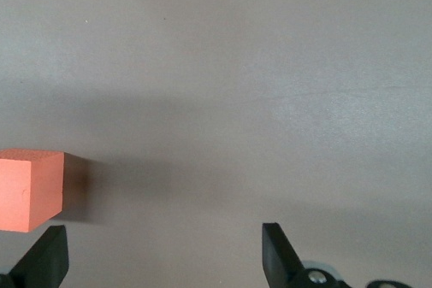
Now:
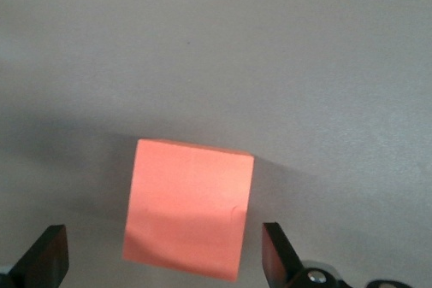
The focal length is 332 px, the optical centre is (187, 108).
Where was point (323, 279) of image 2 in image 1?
on the gripper
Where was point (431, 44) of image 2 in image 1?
[169, 71]
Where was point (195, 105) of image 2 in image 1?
[28, 123]
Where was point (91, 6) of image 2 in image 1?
out of view
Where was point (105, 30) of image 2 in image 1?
out of view
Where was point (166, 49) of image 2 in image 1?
[6, 87]
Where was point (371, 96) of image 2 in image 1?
[135, 108]
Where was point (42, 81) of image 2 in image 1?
out of view
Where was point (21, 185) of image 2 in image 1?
out of view
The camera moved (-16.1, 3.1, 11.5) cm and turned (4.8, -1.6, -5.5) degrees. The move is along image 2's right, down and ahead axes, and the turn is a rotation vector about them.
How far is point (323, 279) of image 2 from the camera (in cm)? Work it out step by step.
In image 1: it moves with the camera, so can't triangulate
Depth ≈ 10.2 cm
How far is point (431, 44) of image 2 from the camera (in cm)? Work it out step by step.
In image 1: (169, 71)
Lens distortion: small
With the camera's turn undone = (169, 71) rotated by (-4.8, 1.6, 5.5) degrees = (181, 98)
Parallax in x = 181 − 431 = -250 px
Pixels from centre = 181 − 187 = -6 px
Depth = (focal length × move right − pixels from centre × move ahead) / parallax = (332 × (-16.1) − (-6) × 11.5) / (-250) = (-5345.2 − (-69)) / (-250) = -5276.2 / (-250) = 21.1 cm
